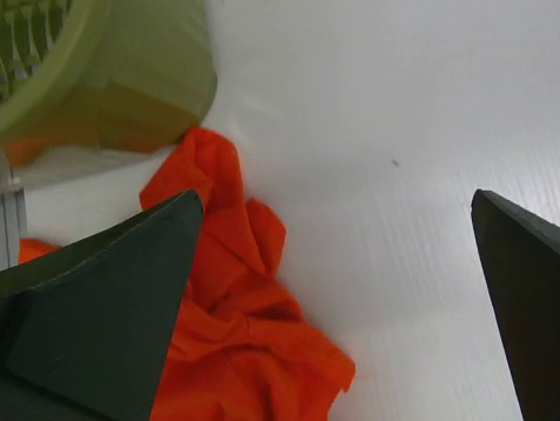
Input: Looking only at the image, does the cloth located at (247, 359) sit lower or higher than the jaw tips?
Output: The cloth located at (247, 359) is lower in the image.
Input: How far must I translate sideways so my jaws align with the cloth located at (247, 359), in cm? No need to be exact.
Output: Probably 5 cm left.
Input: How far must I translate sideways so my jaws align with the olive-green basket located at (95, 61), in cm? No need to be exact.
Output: Probably 11 cm left.
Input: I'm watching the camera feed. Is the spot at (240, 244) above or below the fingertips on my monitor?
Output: The spot at (240, 244) appears below the fingertips in the picture.
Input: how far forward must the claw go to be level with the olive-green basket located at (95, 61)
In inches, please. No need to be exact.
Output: About 3 in along the axis.
